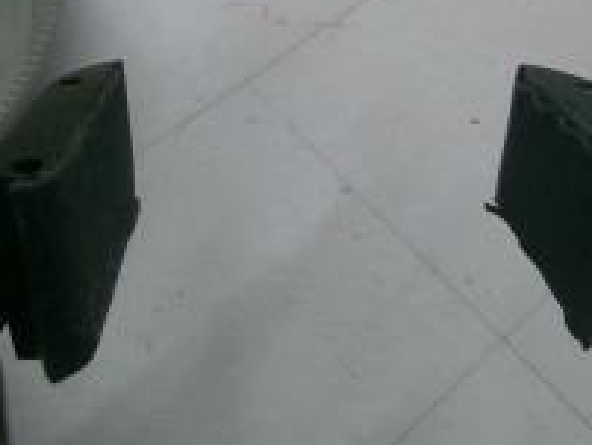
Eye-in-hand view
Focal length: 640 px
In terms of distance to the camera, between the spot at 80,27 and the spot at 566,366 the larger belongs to the spot at 80,27.
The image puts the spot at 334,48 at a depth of 17.7 centimetres.
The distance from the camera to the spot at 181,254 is 15.2 centimetres.
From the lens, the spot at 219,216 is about 15.6 centimetres away.
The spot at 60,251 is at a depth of 7.9 centimetres.
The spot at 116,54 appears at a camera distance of 17.7 centimetres.
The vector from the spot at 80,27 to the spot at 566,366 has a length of 15.5 centimetres.
